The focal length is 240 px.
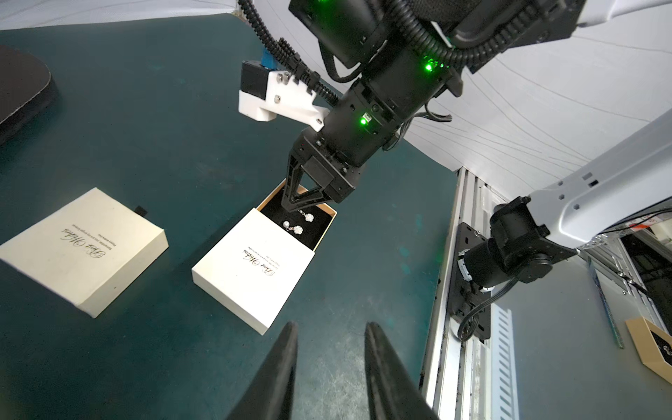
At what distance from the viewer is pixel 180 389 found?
7.82 inches

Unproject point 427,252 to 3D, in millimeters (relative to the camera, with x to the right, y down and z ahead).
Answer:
(160, 78, 396)

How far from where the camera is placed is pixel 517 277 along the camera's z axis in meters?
0.32

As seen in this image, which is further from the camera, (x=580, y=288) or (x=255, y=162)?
(x=580, y=288)

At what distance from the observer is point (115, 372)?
0.19 metres

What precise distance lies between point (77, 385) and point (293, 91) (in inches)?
10.74

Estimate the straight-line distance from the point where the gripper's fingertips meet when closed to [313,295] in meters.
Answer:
0.20

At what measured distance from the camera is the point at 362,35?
0.483ft

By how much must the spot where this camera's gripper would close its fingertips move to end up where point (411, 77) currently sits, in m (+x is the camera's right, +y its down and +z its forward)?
(0.054, -0.131, 0.067)

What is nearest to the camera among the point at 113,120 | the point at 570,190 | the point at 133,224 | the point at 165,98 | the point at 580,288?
the point at 133,224

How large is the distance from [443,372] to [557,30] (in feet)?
1.08

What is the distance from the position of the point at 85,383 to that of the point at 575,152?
2.610 feet

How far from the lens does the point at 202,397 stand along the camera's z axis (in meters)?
0.20

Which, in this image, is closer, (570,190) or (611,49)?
(570,190)

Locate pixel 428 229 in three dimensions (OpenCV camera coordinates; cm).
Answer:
(17.5, 4.5, 42.9)

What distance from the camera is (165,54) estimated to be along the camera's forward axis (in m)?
0.42

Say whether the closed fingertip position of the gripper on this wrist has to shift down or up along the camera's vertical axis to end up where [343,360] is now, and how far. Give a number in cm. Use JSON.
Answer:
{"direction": "down", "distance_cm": 11.2}

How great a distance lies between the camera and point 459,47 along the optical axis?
0.14m

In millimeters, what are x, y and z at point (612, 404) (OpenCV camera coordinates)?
(429, 290, 361)

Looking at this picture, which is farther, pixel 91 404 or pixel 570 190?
pixel 570 190

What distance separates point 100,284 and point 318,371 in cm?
20.8

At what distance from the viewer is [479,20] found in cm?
13.7

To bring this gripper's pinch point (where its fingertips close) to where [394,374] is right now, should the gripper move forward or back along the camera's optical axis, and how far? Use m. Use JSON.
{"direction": "back", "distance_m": 0.028}

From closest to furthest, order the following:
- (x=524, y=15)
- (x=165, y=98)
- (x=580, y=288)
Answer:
(x=524, y=15) < (x=165, y=98) < (x=580, y=288)

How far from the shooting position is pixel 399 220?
16.24 inches

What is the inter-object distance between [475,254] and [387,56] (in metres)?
0.33

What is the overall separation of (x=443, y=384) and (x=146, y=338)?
322 millimetres
